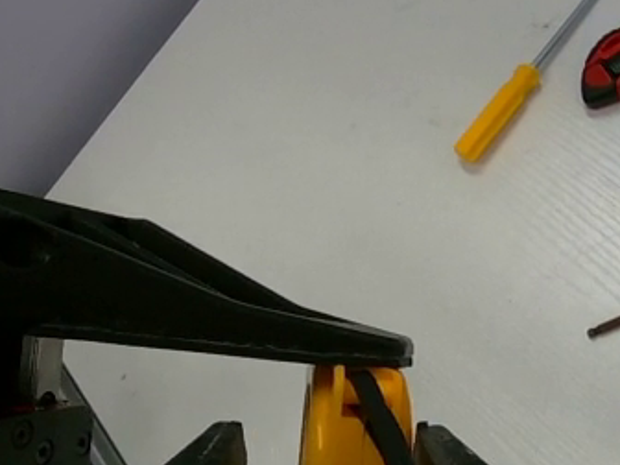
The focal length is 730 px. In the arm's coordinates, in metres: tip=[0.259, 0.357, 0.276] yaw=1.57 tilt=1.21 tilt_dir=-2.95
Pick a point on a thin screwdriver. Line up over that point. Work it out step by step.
Thin screwdriver: pixel (510, 98)
Where the gripper would land: (326, 438)
Offset right in the picture ≈ -0.008 m, after correcting for the viewing angle (in raw pixels, the point is right of the landing spot)
Offset up in the picture ≈ 0.246 m
Picture right, in the arm's axes = (cos(yaw), sin(yaw)) = (cos(1.57), sin(1.57)) = (0.001, 1.000)
Picture up, in the arm's axes = (-sin(yaw), cos(yaw)) = (-1.000, 0.001)
Move = offset right × picture right + offset up × picture up = -0.008 × (0.001, 1.000) + 0.246 × (-1.000, 0.001) = (-0.246, -0.008) m
Target = tip + move = (0.259, 0.357) + (-0.246, -0.008) = (0.013, 0.349) m
Distance to move = √((-0.246)² + (-0.008)²) = 0.246 m
Lined up to begin with (within 0.02 m)? 0.246 ≥ 0.02, so no
